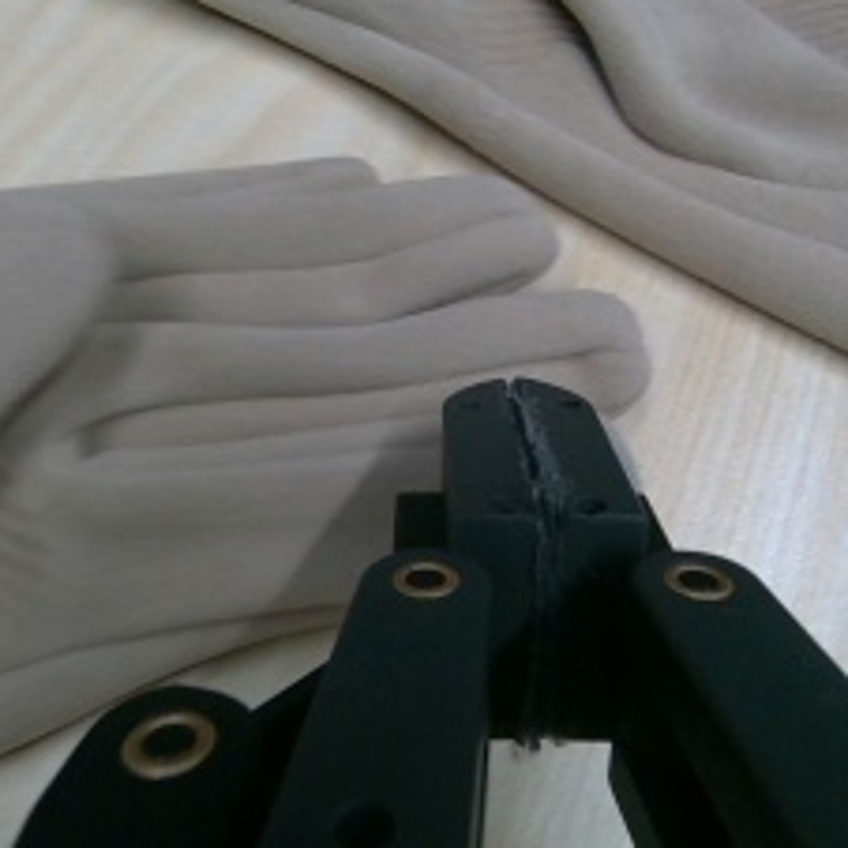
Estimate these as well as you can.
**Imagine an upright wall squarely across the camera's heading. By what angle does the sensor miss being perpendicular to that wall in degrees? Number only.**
24

